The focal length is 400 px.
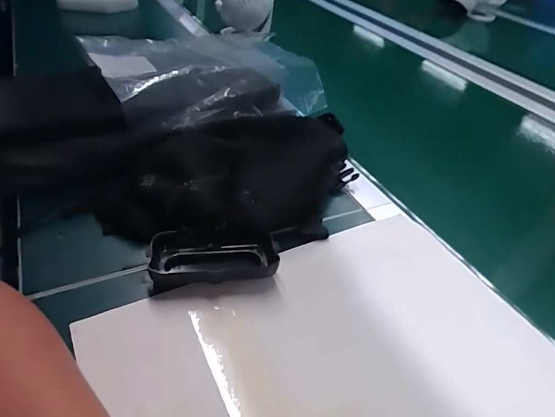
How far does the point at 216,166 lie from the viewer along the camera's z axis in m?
0.442

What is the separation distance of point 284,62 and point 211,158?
16.1 cm

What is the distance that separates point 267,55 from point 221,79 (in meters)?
0.098

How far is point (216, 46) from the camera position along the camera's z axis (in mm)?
544

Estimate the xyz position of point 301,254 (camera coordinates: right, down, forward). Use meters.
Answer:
(0.022, 0.044, 0.390)

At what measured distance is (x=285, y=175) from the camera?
45.2 centimetres

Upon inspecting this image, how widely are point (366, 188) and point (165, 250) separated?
25.0cm

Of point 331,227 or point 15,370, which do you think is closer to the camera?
point 15,370

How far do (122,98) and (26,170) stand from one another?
128mm

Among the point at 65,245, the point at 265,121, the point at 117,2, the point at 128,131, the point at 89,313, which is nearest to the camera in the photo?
the point at 89,313

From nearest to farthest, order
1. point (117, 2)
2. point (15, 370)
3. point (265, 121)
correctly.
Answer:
1. point (15, 370)
2. point (265, 121)
3. point (117, 2)

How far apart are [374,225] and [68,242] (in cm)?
30.9

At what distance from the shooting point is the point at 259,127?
486 mm

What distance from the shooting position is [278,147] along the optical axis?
1.569 feet

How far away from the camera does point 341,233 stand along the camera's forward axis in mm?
418

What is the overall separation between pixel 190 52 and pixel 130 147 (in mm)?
178

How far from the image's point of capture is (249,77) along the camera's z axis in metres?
0.477

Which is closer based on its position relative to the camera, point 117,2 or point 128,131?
point 128,131

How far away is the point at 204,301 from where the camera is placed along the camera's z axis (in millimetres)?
338

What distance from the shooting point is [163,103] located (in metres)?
0.420

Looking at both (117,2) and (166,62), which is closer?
(166,62)

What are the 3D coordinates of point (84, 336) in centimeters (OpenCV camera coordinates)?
(-14.9, 9.9, 29.9)

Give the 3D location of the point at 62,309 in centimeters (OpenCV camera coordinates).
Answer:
(-17.3, 8.1, 30.8)
